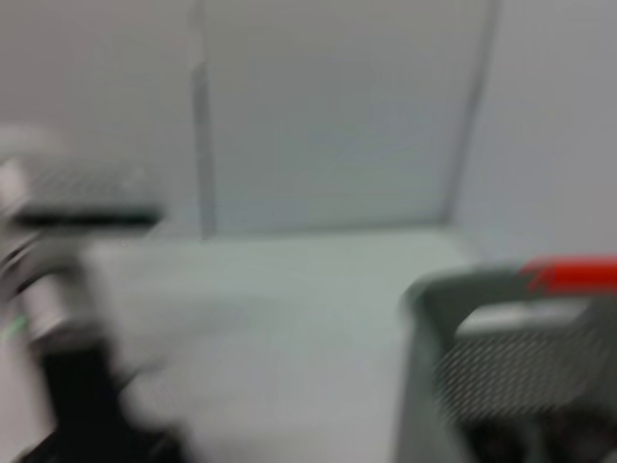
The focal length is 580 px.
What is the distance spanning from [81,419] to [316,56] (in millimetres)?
470

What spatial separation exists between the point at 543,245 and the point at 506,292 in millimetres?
226

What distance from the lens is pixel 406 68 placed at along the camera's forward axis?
0.71 metres

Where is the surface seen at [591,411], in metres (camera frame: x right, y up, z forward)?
(0.244, -0.156, 0.520)

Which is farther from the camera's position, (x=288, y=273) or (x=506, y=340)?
(x=288, y=273)

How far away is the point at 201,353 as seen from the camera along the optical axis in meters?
0.61

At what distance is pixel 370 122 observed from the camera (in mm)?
739

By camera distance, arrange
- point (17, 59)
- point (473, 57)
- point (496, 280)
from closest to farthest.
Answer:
point (496, 280) → point (17, 59) → point (473, 57)

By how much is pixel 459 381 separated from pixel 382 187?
0.36 m

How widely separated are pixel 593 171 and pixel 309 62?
1.067 ft

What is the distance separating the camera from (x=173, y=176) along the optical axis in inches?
28.72

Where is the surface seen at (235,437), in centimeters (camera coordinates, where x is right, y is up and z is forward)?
(-7.1, -18.2, 52.6)

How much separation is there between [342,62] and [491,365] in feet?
1.25

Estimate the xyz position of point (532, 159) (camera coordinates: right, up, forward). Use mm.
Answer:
(245, 84, 662)

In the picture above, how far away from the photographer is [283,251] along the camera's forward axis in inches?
31.03

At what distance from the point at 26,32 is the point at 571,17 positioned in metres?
0.55

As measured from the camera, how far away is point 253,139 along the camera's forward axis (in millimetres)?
720

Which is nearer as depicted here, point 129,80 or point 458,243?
point 129,80

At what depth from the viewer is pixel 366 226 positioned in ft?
2.74

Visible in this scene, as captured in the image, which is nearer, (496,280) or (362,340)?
(496,280)

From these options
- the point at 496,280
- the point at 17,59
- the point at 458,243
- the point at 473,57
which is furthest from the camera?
the point at 458,243

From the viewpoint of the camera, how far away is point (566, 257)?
62.5 cm

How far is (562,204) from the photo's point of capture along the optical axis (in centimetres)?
62.4
